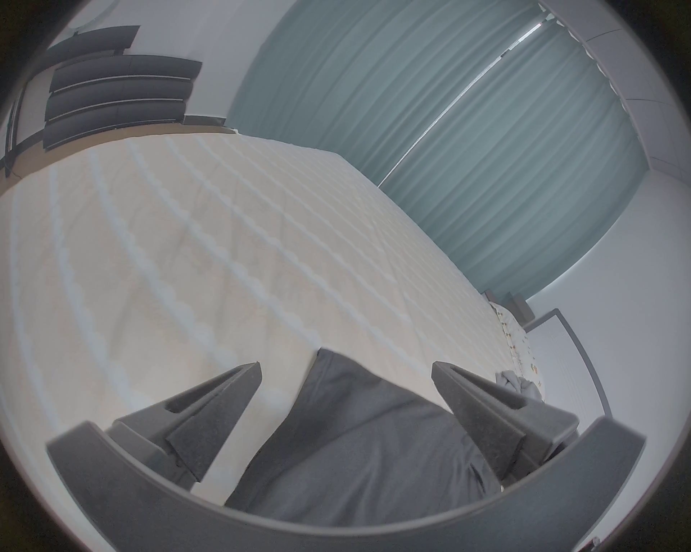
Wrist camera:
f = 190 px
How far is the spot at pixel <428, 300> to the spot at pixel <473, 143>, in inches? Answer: About 48.9 inches.
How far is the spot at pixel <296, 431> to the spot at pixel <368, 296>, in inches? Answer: About 8.8 inches.
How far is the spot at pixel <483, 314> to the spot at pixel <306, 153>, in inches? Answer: About 45.3 inches.
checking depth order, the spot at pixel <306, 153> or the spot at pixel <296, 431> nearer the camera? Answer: It looks like the spot at pixel <296, 431> is nearer.
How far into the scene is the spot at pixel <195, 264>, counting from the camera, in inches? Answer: About 6.4 inches.
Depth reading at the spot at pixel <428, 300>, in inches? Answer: Maybe 18.1 inches.
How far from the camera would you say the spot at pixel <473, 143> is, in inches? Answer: I'd say 36.4 inches.
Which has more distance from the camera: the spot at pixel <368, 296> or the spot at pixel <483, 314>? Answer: The spot at pixel <483, 314> is further away.
